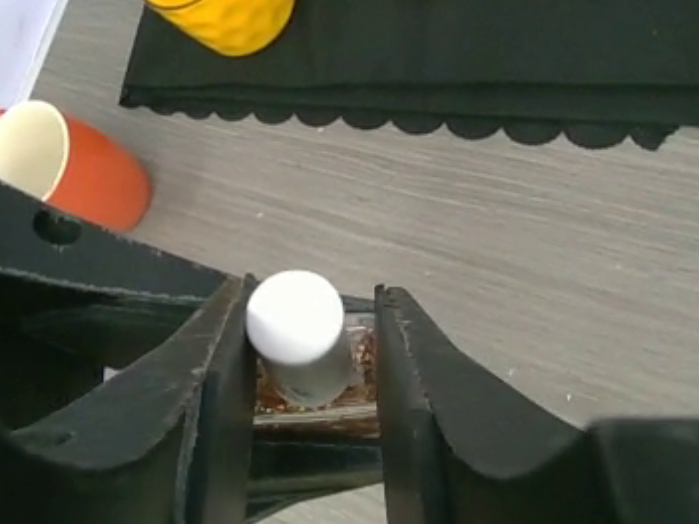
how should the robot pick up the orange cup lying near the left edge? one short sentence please grip it gently around its sides so it doesn't roll away.
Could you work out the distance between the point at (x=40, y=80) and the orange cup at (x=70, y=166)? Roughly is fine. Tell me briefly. Best guess: 0.21 m.
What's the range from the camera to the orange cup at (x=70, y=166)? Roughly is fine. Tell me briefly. 0.49 m, roughly.
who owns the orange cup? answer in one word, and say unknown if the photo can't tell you unknown
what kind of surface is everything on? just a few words a greyish wood-grain surface
